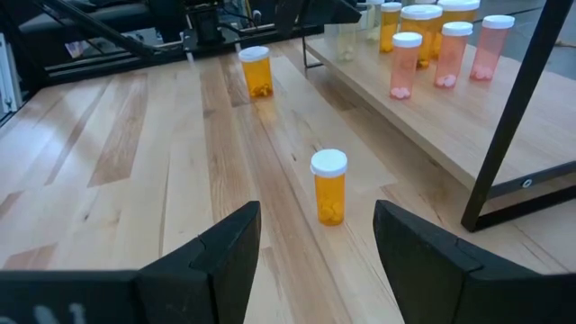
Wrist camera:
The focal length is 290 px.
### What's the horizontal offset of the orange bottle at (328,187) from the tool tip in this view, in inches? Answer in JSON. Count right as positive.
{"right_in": 0.7}

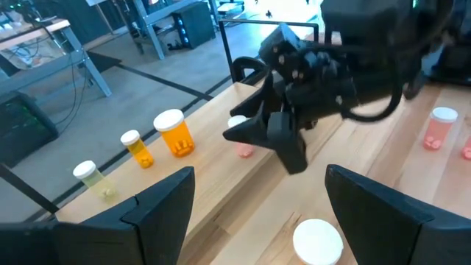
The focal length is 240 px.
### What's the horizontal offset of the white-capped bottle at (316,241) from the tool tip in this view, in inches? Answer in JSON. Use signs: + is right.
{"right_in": 2.5}

